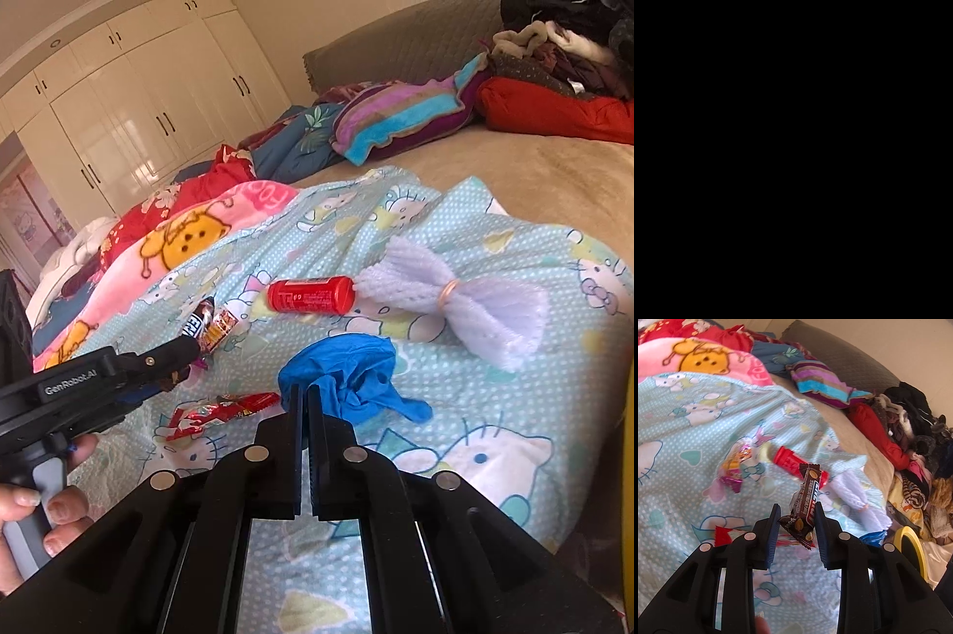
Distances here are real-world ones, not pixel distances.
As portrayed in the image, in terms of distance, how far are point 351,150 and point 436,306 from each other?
52.4 cm

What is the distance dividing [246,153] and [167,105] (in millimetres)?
2084

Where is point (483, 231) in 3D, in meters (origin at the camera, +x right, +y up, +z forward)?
(0.157, 0.080, 0.241)

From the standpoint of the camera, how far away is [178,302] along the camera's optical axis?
440 millimetres

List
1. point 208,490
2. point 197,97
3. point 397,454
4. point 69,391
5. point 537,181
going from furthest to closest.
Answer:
point 197,97 > point 537,181 > point 397,454 > point 69,391 > point 208,490

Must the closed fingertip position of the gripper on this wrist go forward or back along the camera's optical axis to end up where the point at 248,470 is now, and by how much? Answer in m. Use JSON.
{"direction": "back", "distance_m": 0.060}

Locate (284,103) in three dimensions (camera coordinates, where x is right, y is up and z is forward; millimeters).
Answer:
(-297, 2120, 2409)

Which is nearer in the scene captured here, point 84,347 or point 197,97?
point 84,347

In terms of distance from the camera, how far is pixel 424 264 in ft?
0.678

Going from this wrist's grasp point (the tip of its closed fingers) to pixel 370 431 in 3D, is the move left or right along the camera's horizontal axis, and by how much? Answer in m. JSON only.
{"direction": "right", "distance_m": 0.035}

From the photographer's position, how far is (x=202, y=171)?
1369 mm

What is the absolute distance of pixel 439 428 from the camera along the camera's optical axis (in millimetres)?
147

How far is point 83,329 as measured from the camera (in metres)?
0.518

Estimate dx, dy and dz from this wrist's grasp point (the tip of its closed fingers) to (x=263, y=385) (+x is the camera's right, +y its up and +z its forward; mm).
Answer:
(-38, -16, 101)

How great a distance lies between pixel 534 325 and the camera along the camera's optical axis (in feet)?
0.428

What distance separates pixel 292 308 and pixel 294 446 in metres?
0.206

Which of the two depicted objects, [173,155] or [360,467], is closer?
[360,467]

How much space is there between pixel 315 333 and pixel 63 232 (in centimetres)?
371.1

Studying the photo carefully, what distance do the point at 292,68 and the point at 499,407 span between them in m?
2.992

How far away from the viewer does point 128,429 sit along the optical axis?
26.0 centimetres

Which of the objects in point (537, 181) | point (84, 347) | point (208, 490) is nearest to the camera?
point (208, 490)

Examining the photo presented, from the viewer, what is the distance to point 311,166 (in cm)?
77.5

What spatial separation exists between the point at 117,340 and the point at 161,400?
0.249 metres

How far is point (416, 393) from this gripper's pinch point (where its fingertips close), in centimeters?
7.8

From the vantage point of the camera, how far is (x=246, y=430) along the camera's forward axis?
204 mm

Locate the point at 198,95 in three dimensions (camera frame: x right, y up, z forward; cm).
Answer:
(-102.7, 198.8, 197.1)

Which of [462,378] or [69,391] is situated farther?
[462,378]
